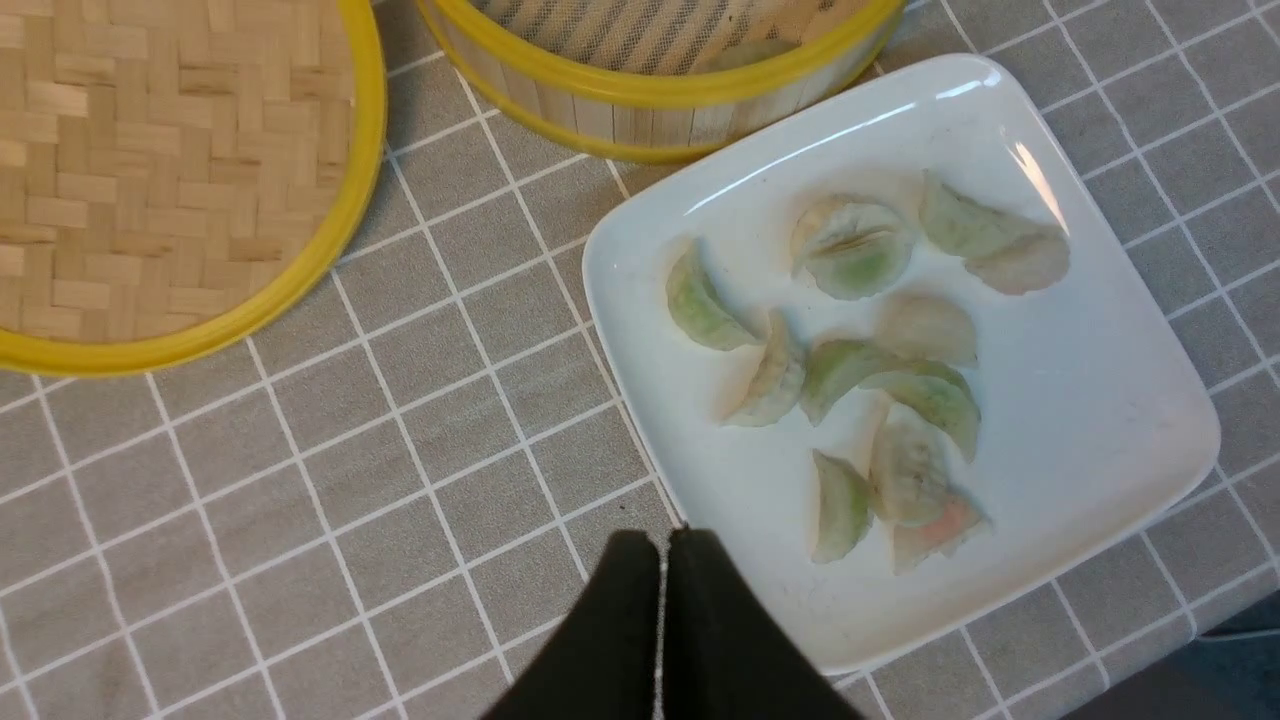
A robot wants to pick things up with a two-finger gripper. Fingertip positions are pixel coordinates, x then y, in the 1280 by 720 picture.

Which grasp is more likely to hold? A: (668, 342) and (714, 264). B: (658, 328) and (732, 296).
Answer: B

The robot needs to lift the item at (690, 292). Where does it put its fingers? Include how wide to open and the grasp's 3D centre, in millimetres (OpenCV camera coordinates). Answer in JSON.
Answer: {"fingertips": [[642, 328], [748, 292]], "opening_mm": 52, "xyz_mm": [24, -28, 413]}

